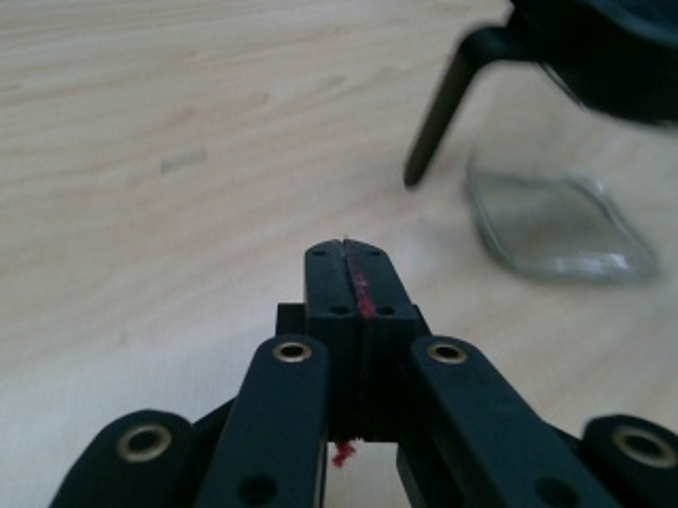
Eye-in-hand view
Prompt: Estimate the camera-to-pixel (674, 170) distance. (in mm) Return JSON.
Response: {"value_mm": 241}

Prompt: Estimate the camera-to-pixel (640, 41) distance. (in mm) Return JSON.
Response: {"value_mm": 118}

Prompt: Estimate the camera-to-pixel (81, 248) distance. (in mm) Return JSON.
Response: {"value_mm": 159}

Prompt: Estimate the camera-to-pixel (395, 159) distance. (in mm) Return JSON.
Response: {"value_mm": 219}

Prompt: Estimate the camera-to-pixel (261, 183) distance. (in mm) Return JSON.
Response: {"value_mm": 197}

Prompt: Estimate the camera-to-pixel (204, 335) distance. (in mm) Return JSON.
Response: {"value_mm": 143}

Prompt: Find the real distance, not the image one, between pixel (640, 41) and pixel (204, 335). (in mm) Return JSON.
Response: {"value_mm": 141}

